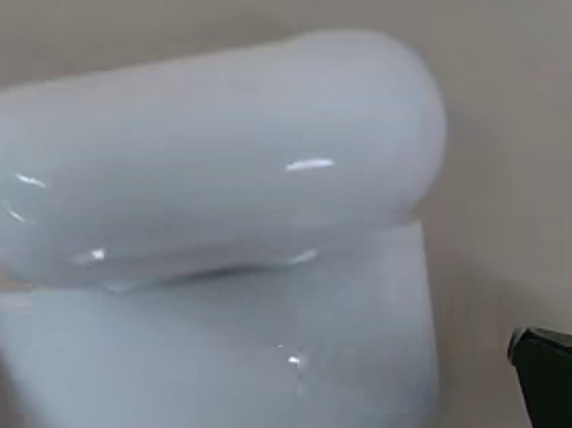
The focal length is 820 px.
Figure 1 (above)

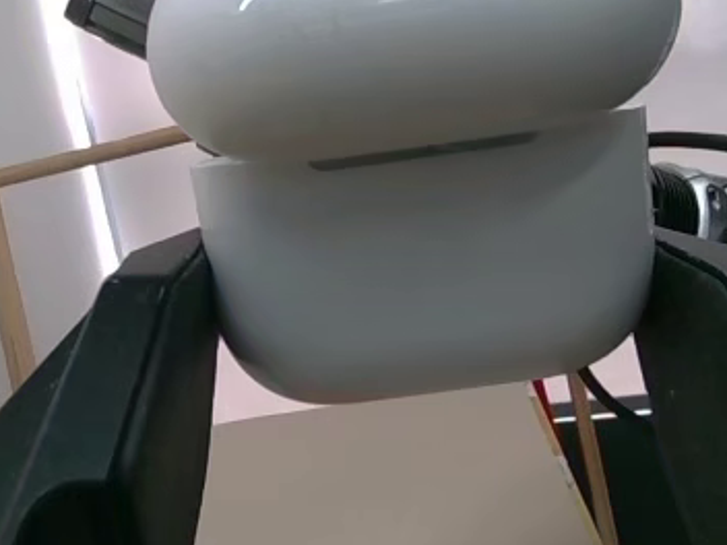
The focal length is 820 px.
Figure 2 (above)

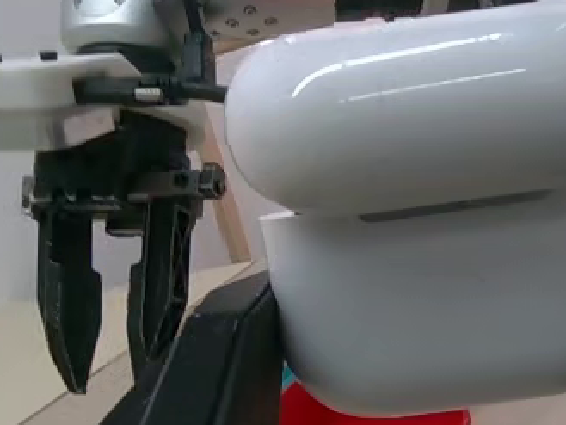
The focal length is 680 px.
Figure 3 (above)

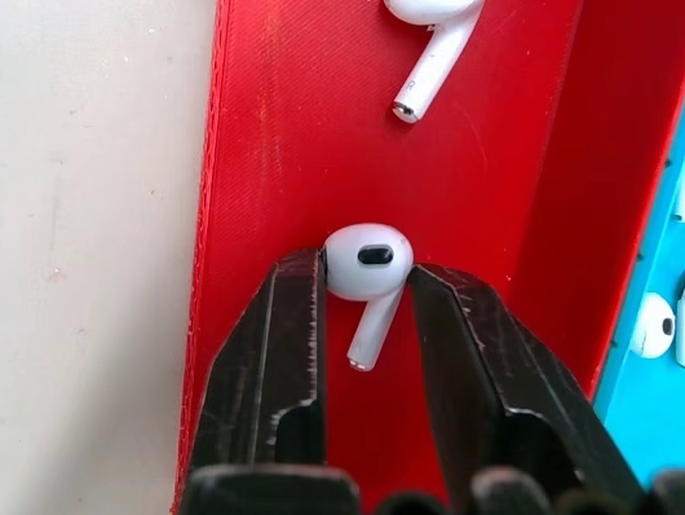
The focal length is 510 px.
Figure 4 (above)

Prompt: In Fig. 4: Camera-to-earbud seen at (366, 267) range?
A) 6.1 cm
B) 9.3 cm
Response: B) 9.3 cm

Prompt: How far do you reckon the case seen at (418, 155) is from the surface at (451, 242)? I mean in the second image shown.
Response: 1.0 cm

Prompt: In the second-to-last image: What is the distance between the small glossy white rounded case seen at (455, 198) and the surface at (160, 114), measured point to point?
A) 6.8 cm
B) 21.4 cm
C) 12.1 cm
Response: B) 21.4 cm

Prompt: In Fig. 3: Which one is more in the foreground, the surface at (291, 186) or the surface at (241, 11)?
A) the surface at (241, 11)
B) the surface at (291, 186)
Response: B) the surface at (291, 186)

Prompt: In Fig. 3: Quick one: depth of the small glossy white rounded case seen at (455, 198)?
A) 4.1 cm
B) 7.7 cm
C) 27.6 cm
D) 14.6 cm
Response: B) 7.7 cm

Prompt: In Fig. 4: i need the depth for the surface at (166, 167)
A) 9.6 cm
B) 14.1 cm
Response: A) 9.6 cm

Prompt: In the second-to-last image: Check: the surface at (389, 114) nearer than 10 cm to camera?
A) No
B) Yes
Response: B) Yes

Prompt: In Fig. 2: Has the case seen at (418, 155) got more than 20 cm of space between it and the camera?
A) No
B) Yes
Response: A) No

